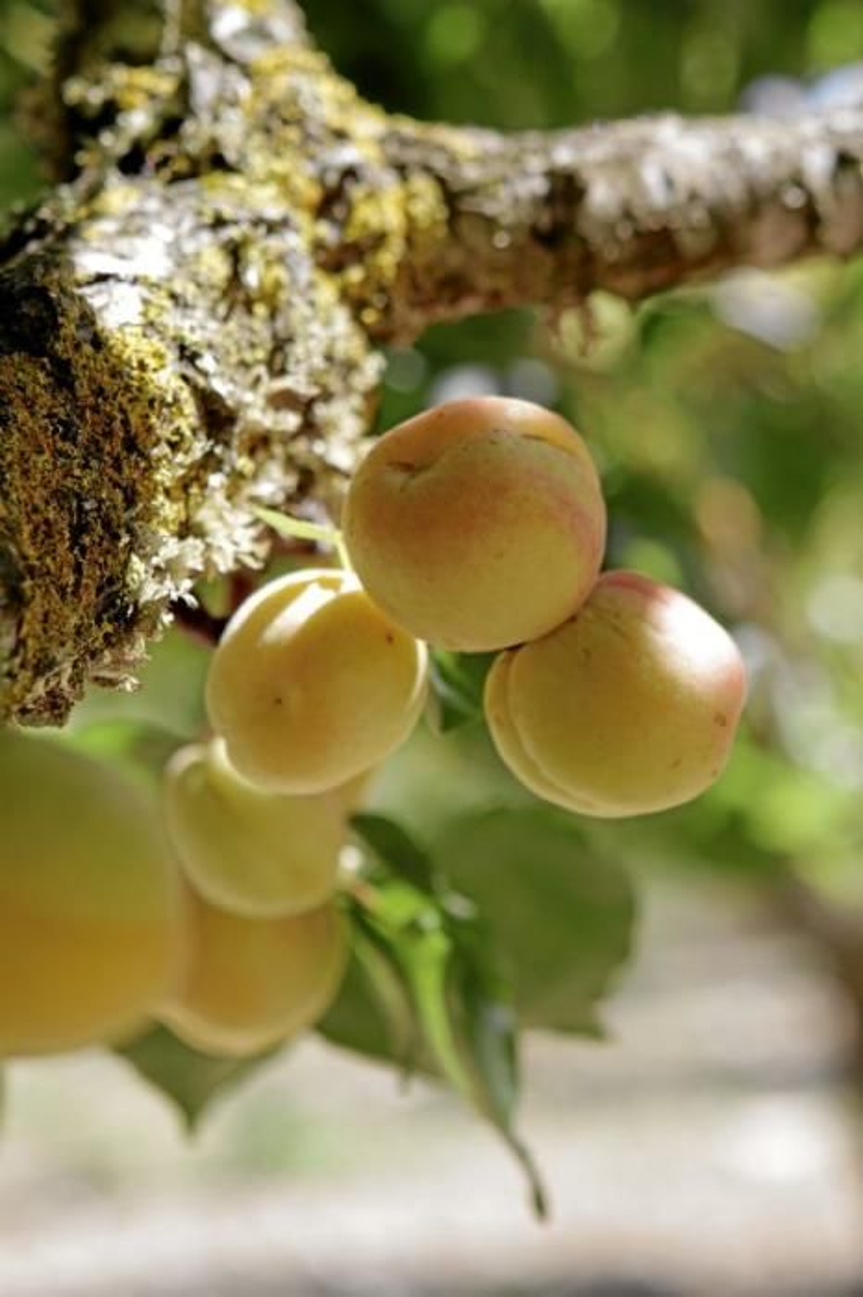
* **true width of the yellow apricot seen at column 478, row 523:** 39 millimetres
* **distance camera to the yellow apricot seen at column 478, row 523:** 375 millimetres
